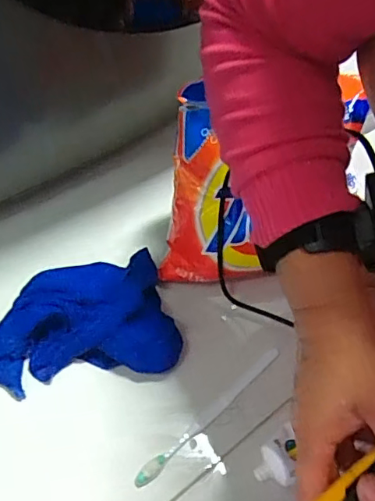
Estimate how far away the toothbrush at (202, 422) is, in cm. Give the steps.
Edges: (135, 485), (278, 354)
Real span parallel to the image plane: about 18.0 cm
Apparent span = sqrt((278 - 135)^2 + (485 - 354)^2) = 194 px
Focal length: about 530 px
Depth = focal length * real span / apparent span = 530 * 18.0 / 194 = 49.2 cm
